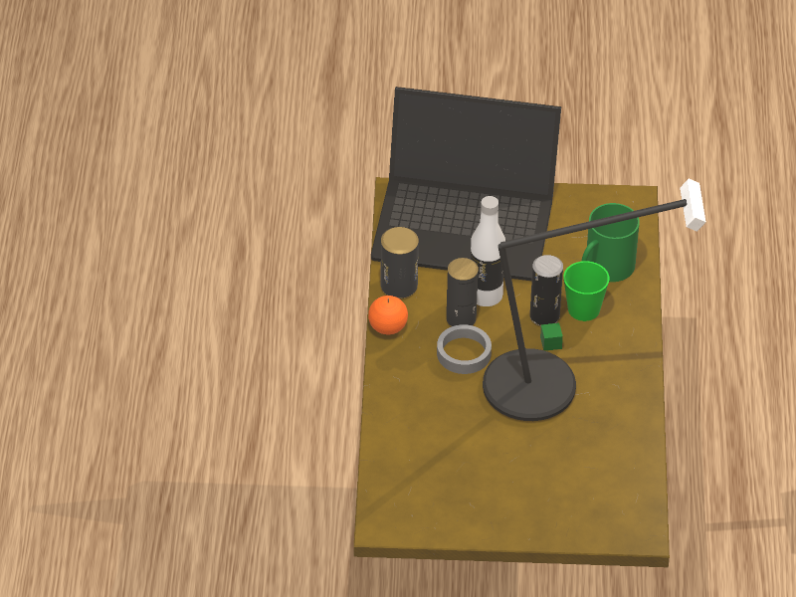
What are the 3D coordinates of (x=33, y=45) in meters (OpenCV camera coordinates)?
(-0.813, -0.565, 6.742)

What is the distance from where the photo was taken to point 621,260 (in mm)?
5372

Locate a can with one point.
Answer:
[462,292]

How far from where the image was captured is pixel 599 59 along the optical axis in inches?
264.85

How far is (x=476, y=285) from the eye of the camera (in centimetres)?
526.0

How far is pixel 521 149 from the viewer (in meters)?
5.497

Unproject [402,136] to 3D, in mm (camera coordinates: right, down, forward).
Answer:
(8, -295, 5522)

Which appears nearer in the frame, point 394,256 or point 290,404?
point 394,256

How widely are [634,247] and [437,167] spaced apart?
16.29 inches

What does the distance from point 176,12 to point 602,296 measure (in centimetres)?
186.0

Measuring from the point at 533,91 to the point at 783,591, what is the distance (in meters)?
1.452

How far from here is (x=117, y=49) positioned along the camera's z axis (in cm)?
673.6

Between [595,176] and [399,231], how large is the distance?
1231 millimetres

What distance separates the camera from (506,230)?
5.479 meters

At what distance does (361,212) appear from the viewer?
638.9 centimetres

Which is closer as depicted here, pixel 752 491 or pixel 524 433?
pixel 524 433

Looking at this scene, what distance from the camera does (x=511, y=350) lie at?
17.300ft

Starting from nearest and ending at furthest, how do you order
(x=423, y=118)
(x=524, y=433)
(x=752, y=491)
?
(x=524, y=433) < (x=423, y=118) < (x=752, y=491)

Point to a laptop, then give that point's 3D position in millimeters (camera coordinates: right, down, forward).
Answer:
(467, 168), at (127, -238, 5532)
